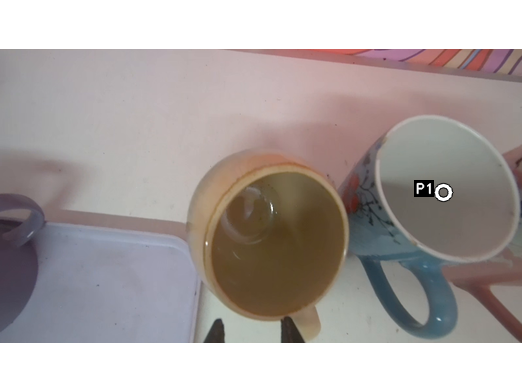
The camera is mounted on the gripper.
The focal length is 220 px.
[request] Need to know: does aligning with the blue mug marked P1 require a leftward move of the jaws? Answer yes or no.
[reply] No
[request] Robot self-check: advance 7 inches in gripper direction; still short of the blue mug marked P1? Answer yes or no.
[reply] No
